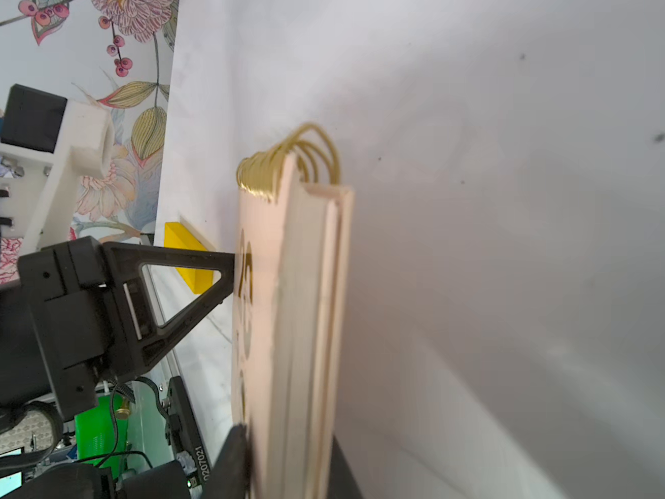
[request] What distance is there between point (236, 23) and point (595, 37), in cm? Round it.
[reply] approx. 19 centimeters
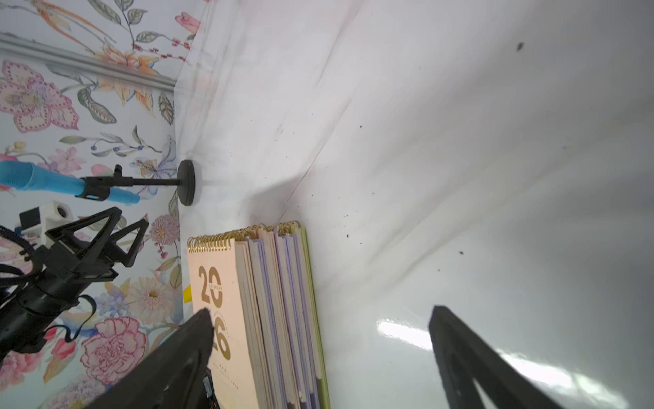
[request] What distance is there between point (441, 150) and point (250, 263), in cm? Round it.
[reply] approx. 16 centimeters
